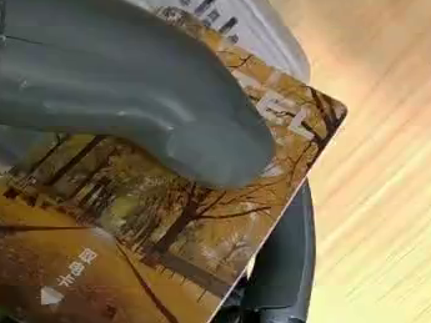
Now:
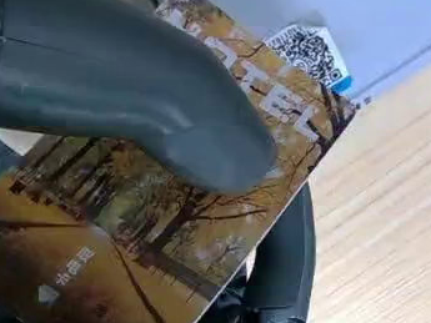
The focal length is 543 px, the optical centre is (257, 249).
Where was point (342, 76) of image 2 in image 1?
hidden
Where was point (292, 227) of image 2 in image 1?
on the gripper
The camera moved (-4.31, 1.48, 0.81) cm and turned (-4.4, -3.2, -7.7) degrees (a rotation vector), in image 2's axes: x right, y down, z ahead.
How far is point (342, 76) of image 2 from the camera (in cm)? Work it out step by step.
In image 1: hidden, so can't triangulate
Depth by eye ≈ 15.8 cm
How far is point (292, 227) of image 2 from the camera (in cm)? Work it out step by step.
In image 1: it moves with the camera, so can't triangulate
Depth by eye ≈ 13.9 cm
